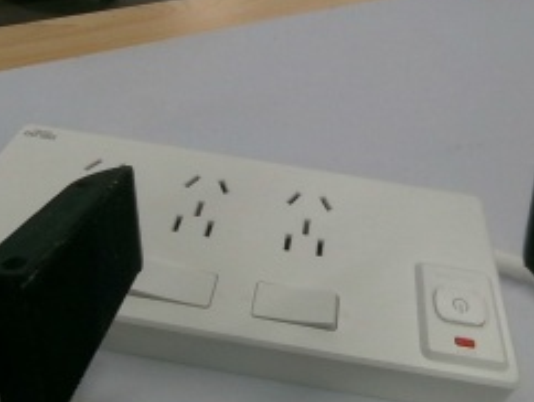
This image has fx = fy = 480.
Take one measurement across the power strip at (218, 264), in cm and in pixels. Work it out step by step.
Actual span ≈ 8.7 cm
Edges: (202, 365), (237, 158)
Span in pixels = √((237 - 202)² + (365 - 158)²) = 210 px
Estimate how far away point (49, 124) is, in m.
0.262
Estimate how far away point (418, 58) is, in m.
0.347
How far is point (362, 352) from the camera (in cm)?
15.8
